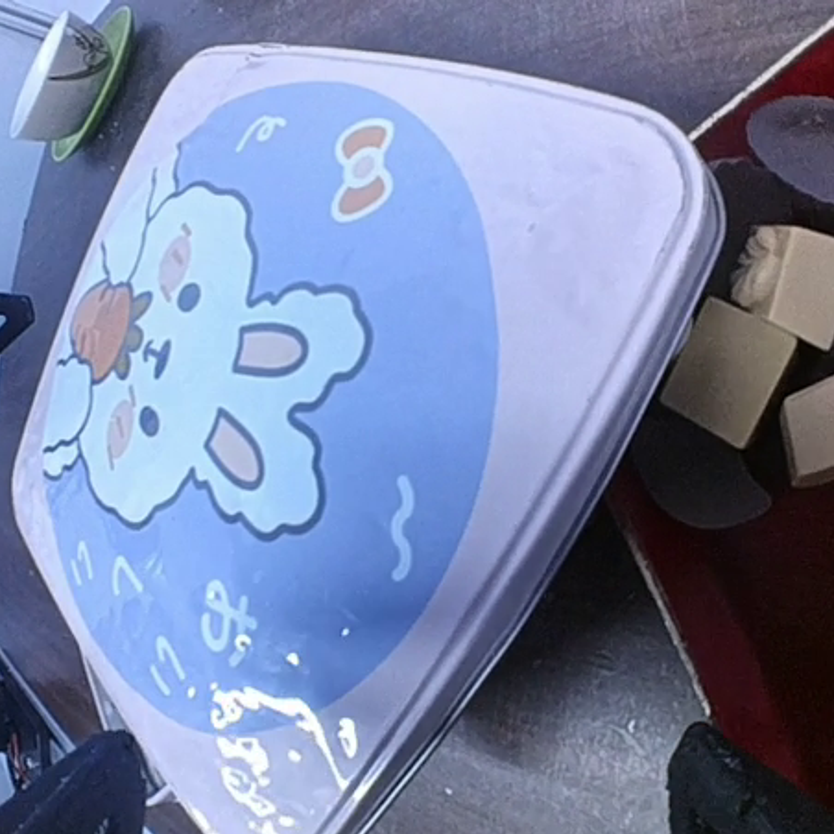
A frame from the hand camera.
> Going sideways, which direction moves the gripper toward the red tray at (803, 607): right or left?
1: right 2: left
1
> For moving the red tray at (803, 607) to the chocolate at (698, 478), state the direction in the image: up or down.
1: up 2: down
1
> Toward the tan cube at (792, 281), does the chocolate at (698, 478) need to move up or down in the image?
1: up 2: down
1
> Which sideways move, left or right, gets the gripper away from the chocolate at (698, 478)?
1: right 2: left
2
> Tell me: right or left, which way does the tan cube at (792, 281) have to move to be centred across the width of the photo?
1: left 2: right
1
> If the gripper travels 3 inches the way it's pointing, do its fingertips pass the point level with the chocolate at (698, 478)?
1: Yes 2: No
1
